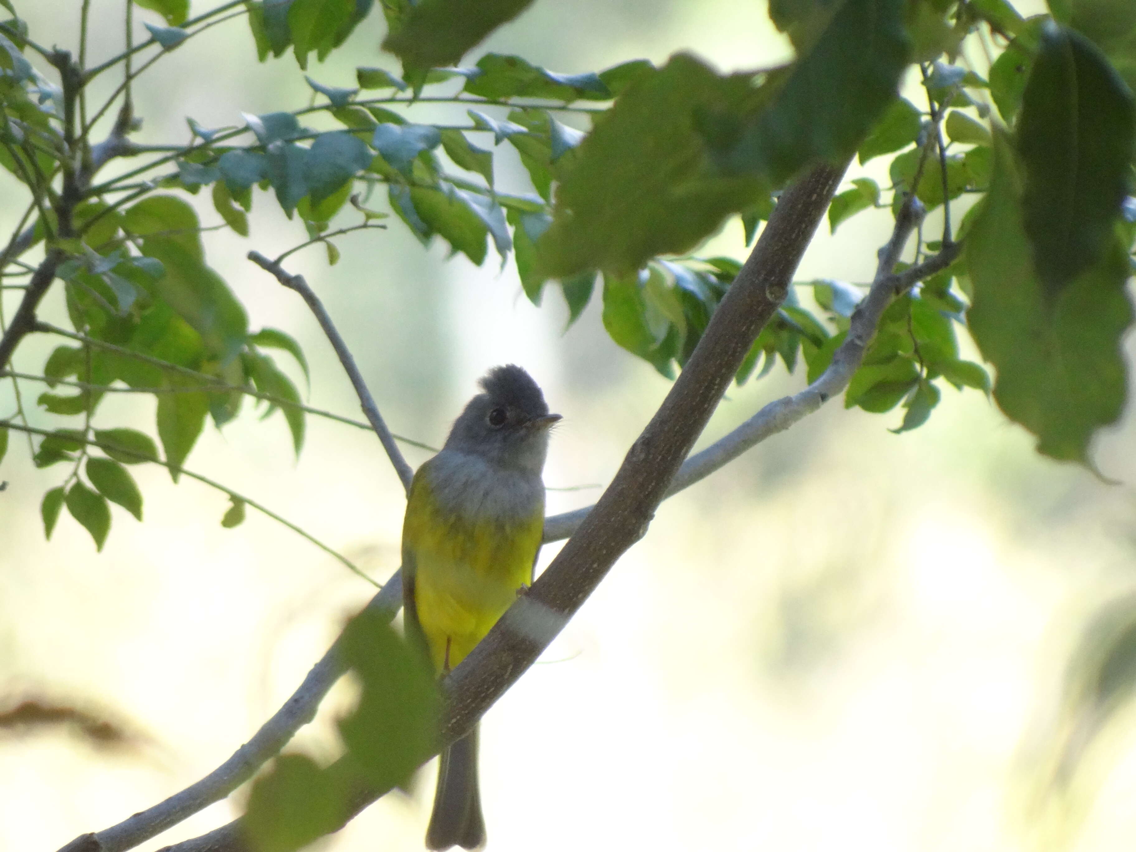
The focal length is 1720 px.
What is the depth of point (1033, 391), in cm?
38.6
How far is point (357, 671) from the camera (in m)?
0.376
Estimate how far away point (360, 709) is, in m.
0.378
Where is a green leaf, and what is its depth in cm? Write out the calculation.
Position in the image: (642, 175)
Opposite edges: (556, 275), (735, 75)
Span in pixels = sqrt((735 - 556)^2 + (275 - 75)^2) = 268 px
Real span: about 6.0 cm
Depth = focal length * real span / span in pixels = 1720 * 6.0 / 268 = 38.5 cm
